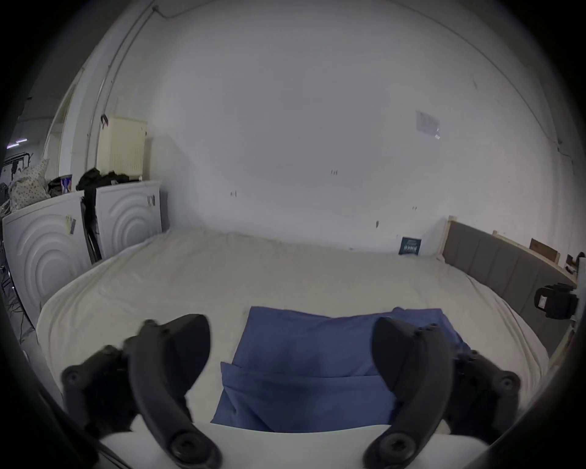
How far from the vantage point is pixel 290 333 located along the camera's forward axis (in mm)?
393

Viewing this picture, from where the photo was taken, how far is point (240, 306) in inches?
18.40

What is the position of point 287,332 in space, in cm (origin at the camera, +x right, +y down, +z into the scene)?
(-1.6, 24.4, 39.5)

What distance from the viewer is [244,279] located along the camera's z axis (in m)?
0.611

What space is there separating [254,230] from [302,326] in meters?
0.850

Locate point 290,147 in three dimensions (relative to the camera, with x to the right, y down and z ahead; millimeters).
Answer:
(-17, -554, 998)

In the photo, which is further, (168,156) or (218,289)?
(168,156)

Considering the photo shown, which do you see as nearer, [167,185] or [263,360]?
[263,360]

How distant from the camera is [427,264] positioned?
2.872ft

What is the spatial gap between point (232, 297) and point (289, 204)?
737mm

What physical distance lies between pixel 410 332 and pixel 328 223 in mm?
1067

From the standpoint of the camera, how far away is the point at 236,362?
0.292 metres

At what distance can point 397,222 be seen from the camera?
1.060 meters

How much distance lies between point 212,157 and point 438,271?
1634mm

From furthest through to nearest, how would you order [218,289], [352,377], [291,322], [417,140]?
1. [417,140]
2. [218,289]
3. [291,322]
4. [352,377]

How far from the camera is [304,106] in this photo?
91.0 cm

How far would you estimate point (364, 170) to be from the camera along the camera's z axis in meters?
0.995

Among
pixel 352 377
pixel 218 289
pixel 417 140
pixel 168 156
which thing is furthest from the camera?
pixel 168 156

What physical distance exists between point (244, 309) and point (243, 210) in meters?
0.807

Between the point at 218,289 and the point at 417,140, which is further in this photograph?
the point at 417,140

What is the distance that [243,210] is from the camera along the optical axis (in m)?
1.142

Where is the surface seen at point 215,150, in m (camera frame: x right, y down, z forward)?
(-0.542, -0.594, 1.042)

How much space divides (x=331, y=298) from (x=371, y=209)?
2.422 feet
